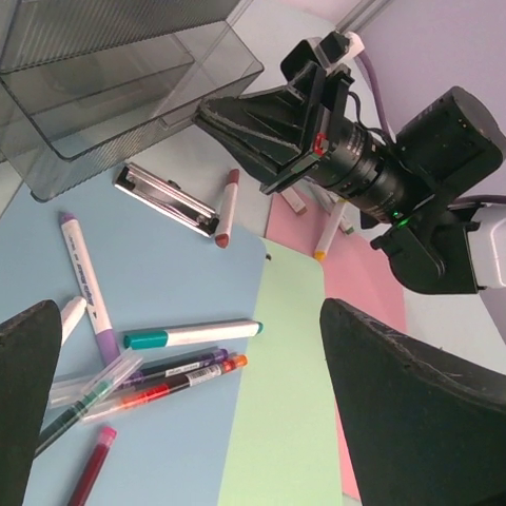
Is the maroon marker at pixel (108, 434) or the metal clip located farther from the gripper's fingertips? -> The metal clip
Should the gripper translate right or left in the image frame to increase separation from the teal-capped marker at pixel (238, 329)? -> Left
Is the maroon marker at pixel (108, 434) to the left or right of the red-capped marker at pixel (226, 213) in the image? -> Left
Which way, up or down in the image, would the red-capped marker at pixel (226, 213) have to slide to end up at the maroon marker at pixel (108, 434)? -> Down
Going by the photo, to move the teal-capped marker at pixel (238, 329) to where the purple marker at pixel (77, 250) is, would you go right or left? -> Left
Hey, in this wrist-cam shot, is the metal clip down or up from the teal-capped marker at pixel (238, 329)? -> Up
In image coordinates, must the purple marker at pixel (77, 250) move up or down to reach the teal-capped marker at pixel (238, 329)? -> Down
